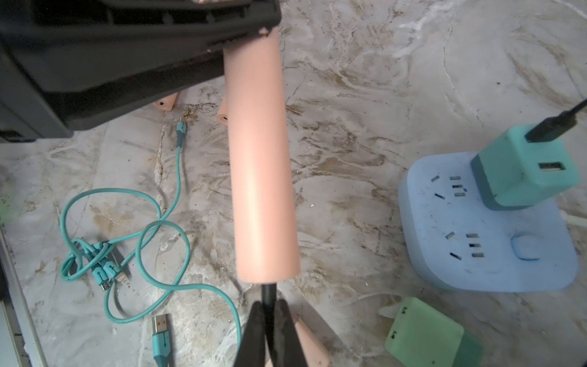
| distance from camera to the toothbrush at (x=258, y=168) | 0.092 metres |
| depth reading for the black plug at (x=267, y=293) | 0.093 metres |
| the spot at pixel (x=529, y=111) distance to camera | 0.256 metres |
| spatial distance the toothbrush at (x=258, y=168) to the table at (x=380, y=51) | 0.273 metres |
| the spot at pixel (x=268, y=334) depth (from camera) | 0.088 metres |
